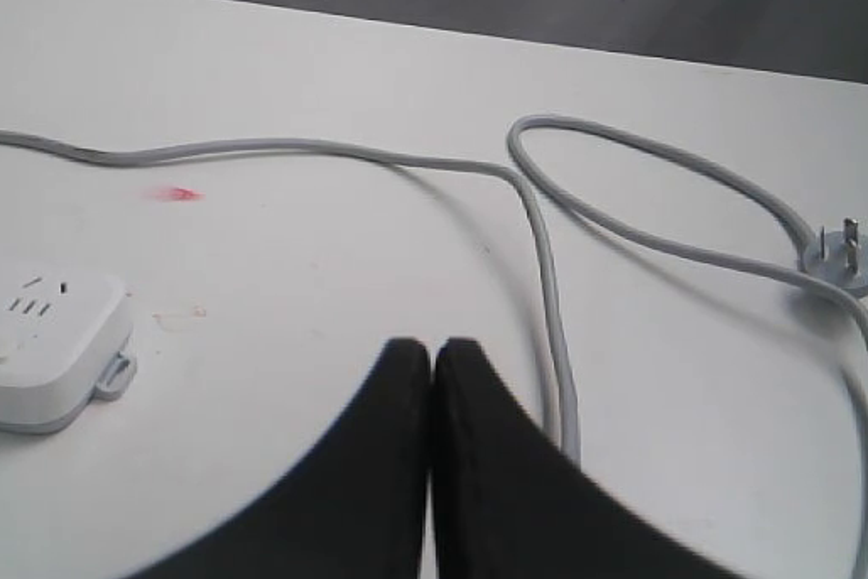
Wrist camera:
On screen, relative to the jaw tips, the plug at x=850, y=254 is higher.
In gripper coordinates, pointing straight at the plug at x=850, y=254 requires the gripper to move down.
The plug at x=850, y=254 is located 369 mm from the end effector's fingertips.
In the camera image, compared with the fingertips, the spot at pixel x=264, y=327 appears higher.
